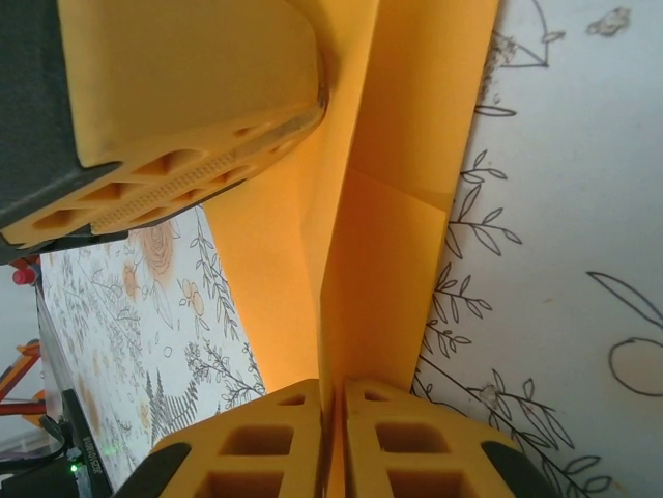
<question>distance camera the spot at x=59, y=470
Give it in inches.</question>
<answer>14.5</answer>
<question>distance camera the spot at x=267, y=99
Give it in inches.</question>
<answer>2.6</answer>
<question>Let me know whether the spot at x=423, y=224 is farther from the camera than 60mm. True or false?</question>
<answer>true</answer>
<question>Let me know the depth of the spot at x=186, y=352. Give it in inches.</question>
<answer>6.9</answer>
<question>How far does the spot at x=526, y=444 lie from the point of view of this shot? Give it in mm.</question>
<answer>68</answer>
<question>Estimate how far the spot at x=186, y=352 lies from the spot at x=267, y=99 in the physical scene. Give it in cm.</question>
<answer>13.9</answer>
